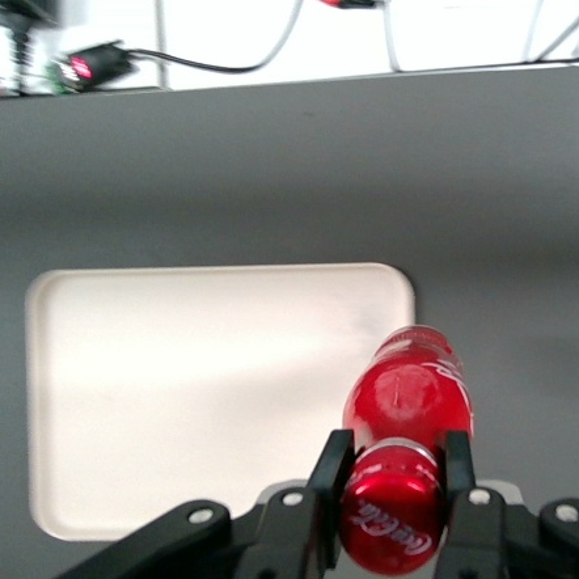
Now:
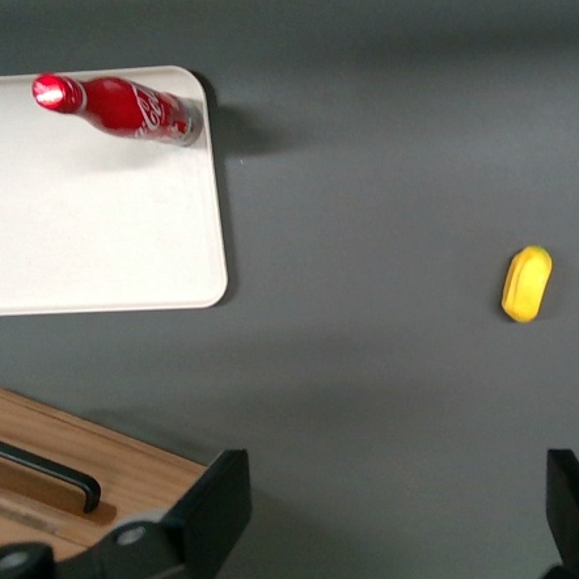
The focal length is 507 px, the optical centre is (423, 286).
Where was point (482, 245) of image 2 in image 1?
out of view
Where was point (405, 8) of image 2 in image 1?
out of view
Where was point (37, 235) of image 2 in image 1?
[190, 443]
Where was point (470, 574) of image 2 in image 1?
out of view
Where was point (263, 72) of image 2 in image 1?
[479, 274]
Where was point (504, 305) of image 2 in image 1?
out of view
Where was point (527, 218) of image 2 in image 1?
out of view
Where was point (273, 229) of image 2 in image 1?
[475, 449]
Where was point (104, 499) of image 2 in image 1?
out of view
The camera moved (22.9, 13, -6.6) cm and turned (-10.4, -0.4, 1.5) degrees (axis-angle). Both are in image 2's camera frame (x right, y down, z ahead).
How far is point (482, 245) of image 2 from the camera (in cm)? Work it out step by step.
In image 1: out of view, so can't triangulate
Estimated depth ~ 57.0 cm
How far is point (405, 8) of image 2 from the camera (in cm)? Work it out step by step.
In image 1: out of view, so can't triangulate
Estimated depth ~ 52.7 cm
